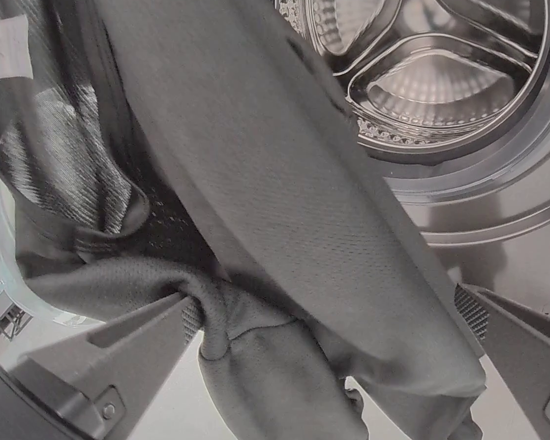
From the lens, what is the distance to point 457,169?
19.5 cm

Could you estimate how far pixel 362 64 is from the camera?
1.422 feet

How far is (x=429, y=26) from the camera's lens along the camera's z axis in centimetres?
29.5

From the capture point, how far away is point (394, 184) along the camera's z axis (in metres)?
0.25

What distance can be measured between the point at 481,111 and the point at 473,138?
0.22 metres

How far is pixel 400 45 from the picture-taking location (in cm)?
35.4

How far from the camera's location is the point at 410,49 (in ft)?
1.14

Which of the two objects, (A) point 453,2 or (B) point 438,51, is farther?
(B) point 438,51

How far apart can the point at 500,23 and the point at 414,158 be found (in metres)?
0.30

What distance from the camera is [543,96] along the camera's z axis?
0.340ft

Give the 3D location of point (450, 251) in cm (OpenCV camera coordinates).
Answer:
(19.6, 4.5, 25.2)

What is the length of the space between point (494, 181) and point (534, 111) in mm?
71

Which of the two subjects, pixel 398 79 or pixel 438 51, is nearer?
pixel 438 51

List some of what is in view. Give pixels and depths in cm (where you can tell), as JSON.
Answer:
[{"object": "garment", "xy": [250, 175]}, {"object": "drum", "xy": [437, 8], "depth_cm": 26.2}]

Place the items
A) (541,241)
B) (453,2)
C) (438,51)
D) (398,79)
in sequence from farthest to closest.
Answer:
1. (398,79)
2. (438,51)
3. (453,2)
4. (541,241)

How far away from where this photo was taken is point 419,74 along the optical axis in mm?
368

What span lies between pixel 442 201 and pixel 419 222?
0.152 feet

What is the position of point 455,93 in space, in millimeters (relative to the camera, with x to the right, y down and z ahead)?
(321, -216, 344)
